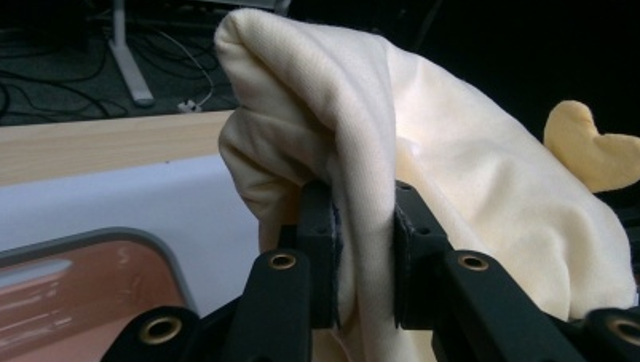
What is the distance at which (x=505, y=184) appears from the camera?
0.490ft

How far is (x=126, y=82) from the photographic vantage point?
1354mm

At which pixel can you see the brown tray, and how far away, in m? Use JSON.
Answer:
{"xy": [83, 287], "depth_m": 0.245}

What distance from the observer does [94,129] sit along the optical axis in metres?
0.407

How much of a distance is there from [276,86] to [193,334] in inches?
2.61

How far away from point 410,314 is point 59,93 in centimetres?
153.9

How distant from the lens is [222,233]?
1.175 ft

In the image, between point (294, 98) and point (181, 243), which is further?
point (181, 243)

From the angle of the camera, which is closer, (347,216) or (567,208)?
(347,216)

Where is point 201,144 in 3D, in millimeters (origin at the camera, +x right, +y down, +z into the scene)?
(-153, -47, 451)

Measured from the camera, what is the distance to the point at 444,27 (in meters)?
1.494

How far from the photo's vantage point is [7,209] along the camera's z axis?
0.299 metres

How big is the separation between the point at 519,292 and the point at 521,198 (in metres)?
0.093

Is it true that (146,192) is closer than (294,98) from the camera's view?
No

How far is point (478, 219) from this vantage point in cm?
13.3

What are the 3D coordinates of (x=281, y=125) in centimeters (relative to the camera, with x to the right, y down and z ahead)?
(-1.1, -1.6, 10.1)

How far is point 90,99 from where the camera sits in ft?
4.181

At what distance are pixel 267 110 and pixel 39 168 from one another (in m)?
0.370
